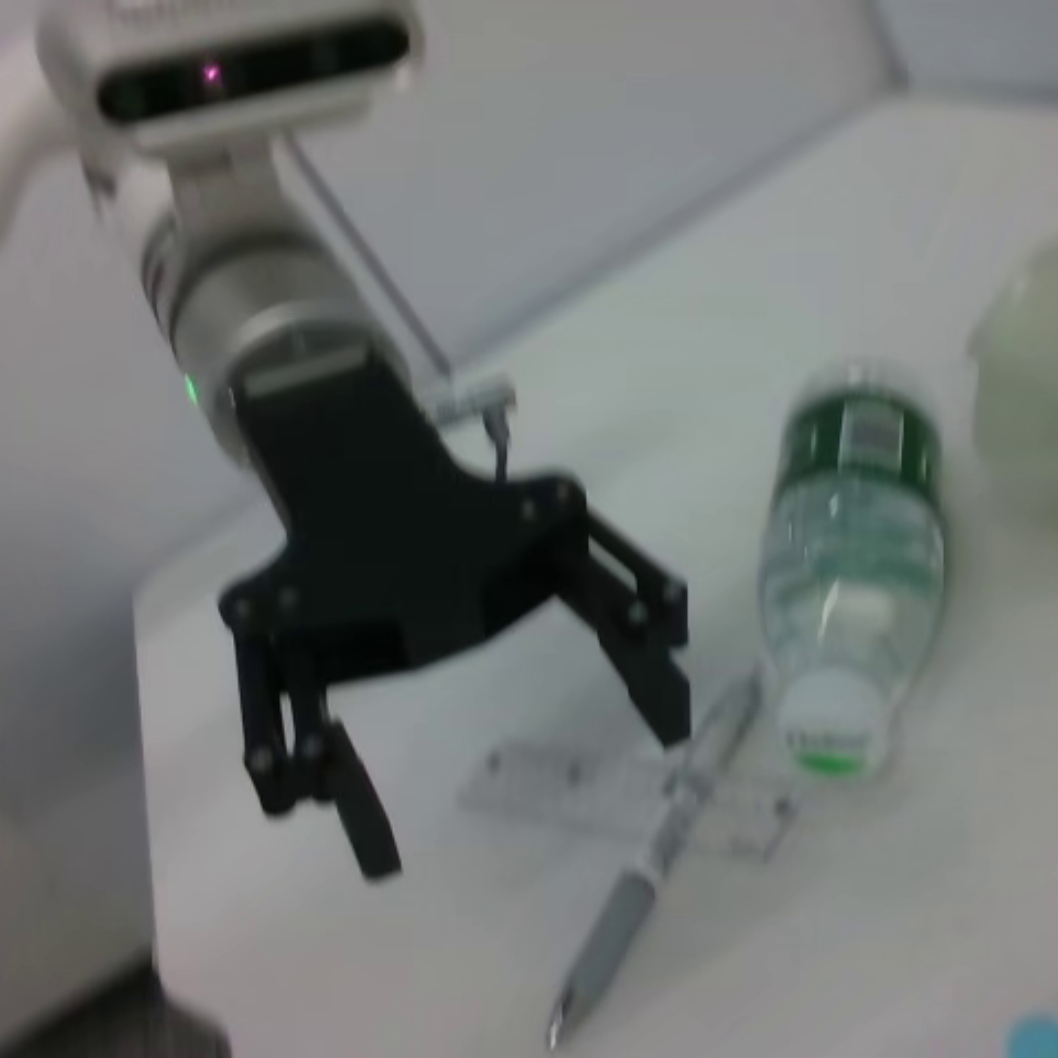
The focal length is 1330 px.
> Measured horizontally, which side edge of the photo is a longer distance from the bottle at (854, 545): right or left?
left
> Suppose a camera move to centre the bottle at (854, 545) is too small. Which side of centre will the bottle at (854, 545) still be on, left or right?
right
